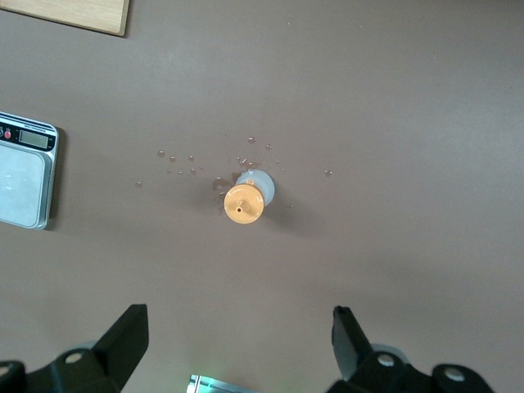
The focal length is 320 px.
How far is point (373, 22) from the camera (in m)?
0.515
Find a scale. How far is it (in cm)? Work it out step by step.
Location: (28, 141)
Edge pixels: (29, 119), (29, 228)
Apparent span = 228 - 119 = 109 px
True span: about 20.0 cm
Depth = focal length * true span / apparent span = 320 * 20.0 / 109 = 58.7 cm
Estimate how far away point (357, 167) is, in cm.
55.4
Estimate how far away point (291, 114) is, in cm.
55.0
